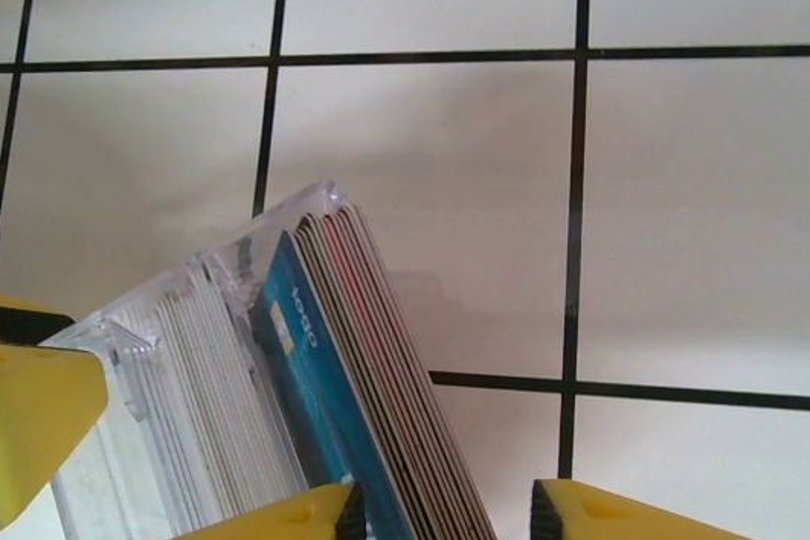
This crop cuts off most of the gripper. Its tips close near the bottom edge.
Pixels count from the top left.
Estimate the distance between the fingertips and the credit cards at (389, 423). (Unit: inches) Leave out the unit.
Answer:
0.7
